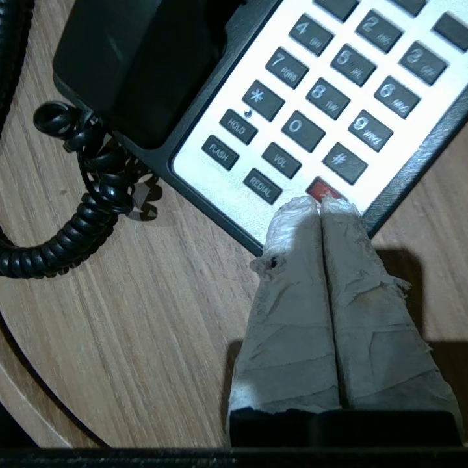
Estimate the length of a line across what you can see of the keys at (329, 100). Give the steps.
True span ~ 1.4 cm
Edges: (312, 87), (343, 110)
Span in pixels = sqrt((343 - 312)**2 + (110 - 87)**2) = 39 px
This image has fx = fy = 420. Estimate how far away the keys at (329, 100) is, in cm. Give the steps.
Depth = focal length * true span / span in pixels = 420 * 1.4 / 39 = 15.1 cm
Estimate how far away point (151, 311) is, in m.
0.206
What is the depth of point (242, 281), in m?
0.201
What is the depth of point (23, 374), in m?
0.210
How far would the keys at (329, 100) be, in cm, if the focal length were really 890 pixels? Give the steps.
Depth = focal length * true span / span in pixels = 890 * 1.4 / 39 = 31.9 cm
